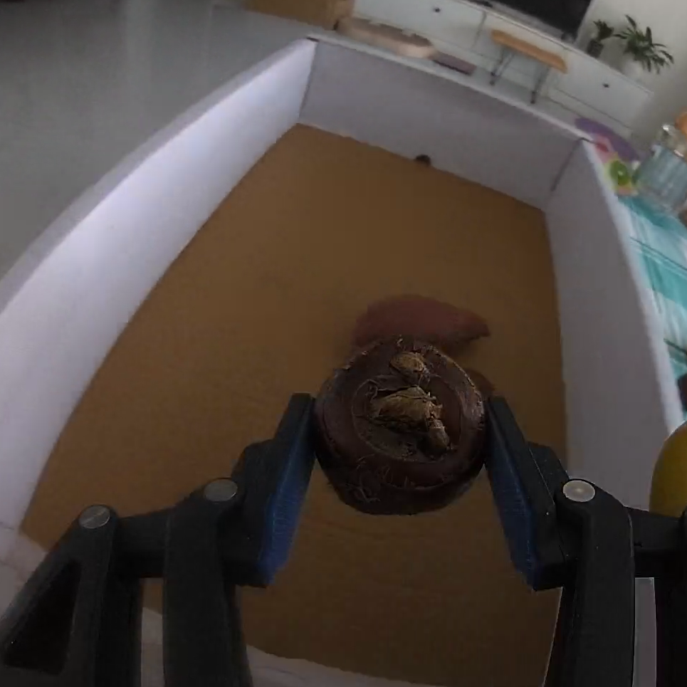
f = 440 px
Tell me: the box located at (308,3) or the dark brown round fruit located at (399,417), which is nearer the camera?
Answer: dark brown round fruit
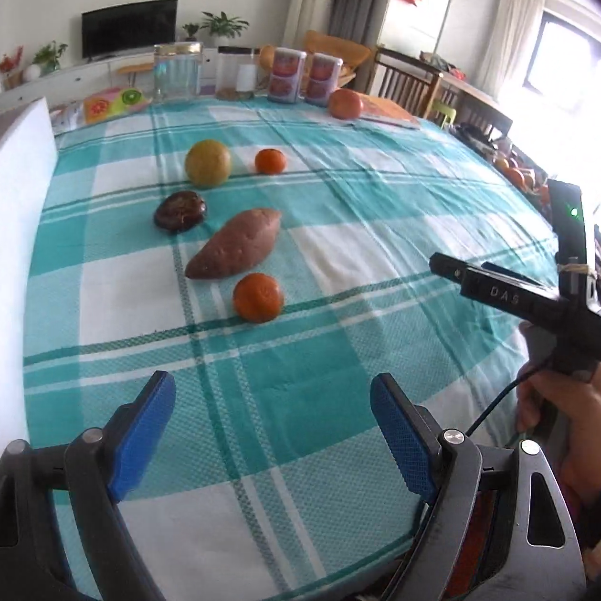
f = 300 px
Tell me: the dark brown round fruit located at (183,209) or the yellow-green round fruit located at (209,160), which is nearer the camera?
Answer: dark brown round fruit
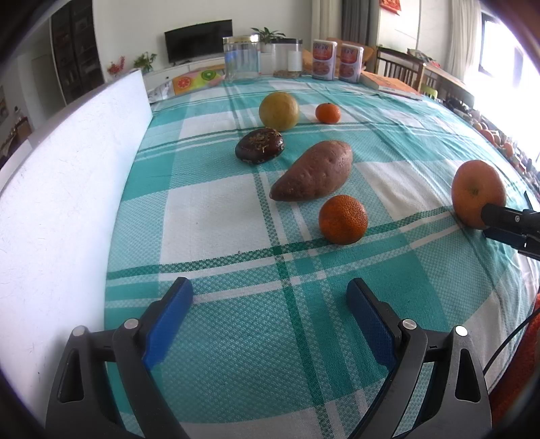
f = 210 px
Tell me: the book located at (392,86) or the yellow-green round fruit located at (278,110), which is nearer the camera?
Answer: yellow-green round fruit
